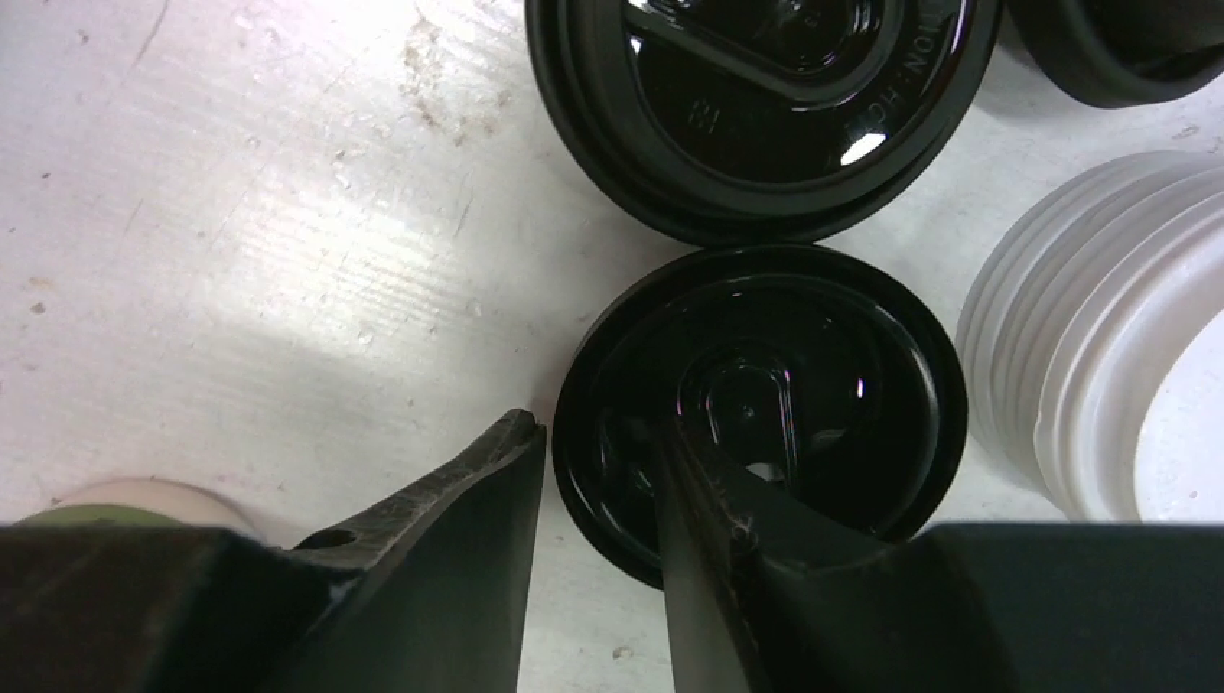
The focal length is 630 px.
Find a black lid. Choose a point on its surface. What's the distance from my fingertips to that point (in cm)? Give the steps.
Where the fingertips would meet: pixel (594, 422), depth ≈ 14.9 cm
Black lid: pixel (754, 114), depth ≈ 11.0 cm
Ahead = object depth - fingertip depth = 11.0 - 14.9 = -3.9 cm
Right of the fingertips ≈ 2.9 cm
Down from the fingertips ≈ -5.9 cm
Distance = sqrt(ahead^2 + right^2 + down^2) = sqrt((-3.9)^2 + 2.9^2 + (-5.9)^2) = 7.6 cm
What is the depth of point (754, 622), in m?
0.059
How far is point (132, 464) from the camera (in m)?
0.152
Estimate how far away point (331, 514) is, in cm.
16.3
